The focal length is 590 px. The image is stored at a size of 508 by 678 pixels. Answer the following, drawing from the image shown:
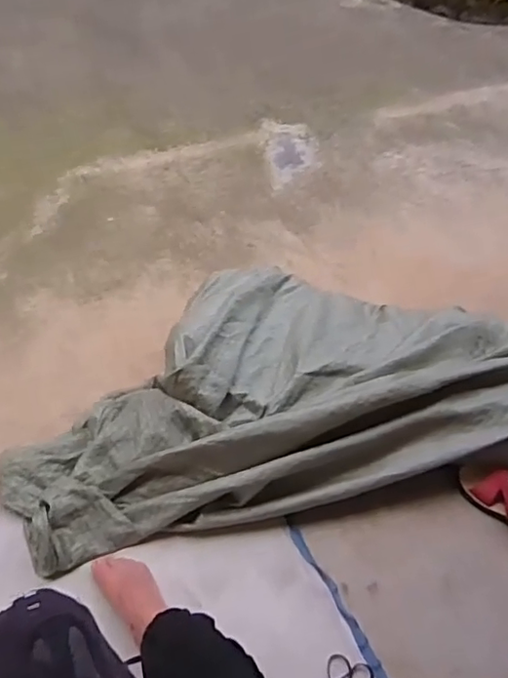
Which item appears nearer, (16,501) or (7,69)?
(16,501)

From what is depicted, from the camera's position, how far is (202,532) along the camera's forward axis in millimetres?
1015

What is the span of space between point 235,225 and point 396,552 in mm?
1048

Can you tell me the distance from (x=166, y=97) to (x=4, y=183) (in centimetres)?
91.5

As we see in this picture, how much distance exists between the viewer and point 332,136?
7.502ft

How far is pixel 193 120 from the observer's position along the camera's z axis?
89.27 inches

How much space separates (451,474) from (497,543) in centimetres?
14.6

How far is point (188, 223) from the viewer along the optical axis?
172.0cm

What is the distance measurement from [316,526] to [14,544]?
0.525 meters

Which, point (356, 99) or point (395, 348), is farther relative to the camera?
point (356, 99)

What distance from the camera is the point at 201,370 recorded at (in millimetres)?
1060

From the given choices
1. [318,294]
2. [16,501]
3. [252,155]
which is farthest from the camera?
[252,155]

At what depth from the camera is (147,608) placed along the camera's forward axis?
2.865ft

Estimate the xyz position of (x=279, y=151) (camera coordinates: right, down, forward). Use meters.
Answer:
(0.086, -0.662, 2.134)

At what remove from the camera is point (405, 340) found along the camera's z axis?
4.067 ft

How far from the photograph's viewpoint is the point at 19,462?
1000mm

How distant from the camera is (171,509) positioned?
0.987 m

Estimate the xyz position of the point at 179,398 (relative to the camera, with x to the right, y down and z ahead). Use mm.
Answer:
(-133, 106, 1040)

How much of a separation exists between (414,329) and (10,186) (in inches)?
48.21

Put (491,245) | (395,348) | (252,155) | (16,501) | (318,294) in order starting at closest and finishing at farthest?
(16,501)
(395,348)
(318,294)
(491,245)
(252,155)

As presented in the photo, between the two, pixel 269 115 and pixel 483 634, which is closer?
pixel 483 634

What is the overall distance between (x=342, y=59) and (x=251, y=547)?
86.29 inches

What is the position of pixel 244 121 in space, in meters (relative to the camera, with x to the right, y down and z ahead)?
(-0.041, -0.822, 2.279)
